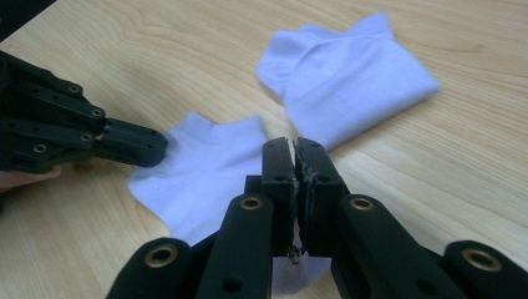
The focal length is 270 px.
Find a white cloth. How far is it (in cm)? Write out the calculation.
Location: (345, 77)
Edges: (283, 101), (396, 41)
Size in pixels = sqrt((396 - 283)^2 + (101 - 41)^2) = 128 px
Real size ≈ 8.2 cm
Depth = focal length * real size / size in pixels = 270 * 8.2 / 128 = 17.3 cm
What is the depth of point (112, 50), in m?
0.284
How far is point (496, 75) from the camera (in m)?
0.165
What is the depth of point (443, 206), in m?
0.139
